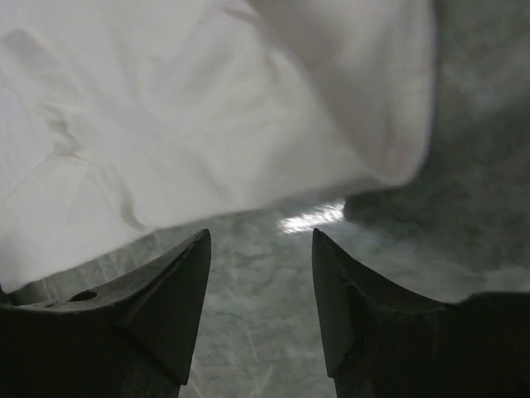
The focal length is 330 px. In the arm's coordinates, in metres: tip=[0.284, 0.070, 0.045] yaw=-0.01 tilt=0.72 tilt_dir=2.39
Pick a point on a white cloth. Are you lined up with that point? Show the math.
White cloth: at (153, 115)
Where the gripper would land if lowered straight down: (294, 212)
Gap right in the picture ≈ -0.093 m
Gap up in the picture ≈ 0.043 m
Picture right, in the arm's axes = (cos(yaw), sin(yaw)) = (cos(-0.01), sin(-0.01)) = (1.000, -0.010)
Picture up, in the arm's axes = (-sin(yaw), cos(yaw)) = (0.010, 1.000)
Move = gap right · picture right + gap up · picture up = -0.093 · (1.000, -0.010) + 0.043 · (0.010, 1.000) = (-0.093, 0.044) m
Target = tip + move = (0.284, 0.070) + (-0.093, 0.044) = (0.191, 0.114) m
Length of the move = √((-0.093)² + 0.044²) = 0.103 m
Lined up (within 0.02 m)? 0.103 ≥ 0.02, so no
